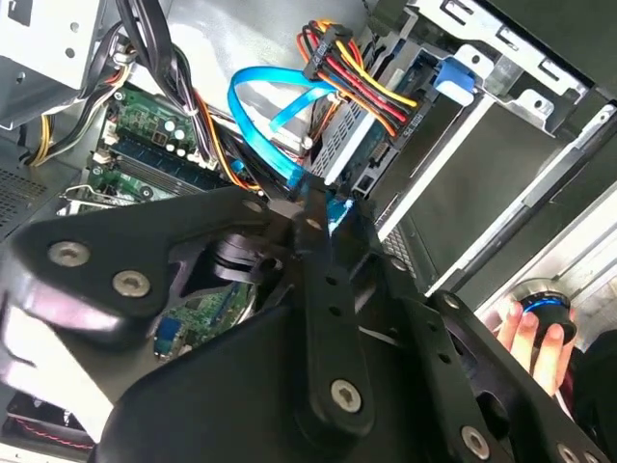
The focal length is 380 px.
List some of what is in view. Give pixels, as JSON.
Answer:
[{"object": "blue flat data wire", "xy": [247, 126]}]

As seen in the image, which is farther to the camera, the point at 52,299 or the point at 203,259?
the point at 203,259

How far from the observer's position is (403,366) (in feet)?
0.280

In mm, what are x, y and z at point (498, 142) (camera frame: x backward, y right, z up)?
(-237, 120, 55)

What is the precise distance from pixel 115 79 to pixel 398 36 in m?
0.200

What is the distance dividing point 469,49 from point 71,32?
0.504 feet

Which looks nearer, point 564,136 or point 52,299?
point 52,299

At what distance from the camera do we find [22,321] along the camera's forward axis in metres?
0.063

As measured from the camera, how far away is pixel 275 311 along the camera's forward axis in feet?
0.276

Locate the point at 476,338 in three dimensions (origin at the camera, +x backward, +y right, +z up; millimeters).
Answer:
(-104, 47, -30)

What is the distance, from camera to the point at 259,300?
109mm

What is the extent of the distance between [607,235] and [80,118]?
20.30 inches

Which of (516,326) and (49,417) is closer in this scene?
(49,417)

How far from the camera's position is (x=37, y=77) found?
0.619 feet

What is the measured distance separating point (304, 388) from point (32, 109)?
205 mm

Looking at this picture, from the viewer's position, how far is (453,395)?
0.241 feet

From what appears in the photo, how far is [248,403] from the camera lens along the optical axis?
6.2 cm

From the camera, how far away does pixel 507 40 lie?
14.0 cm
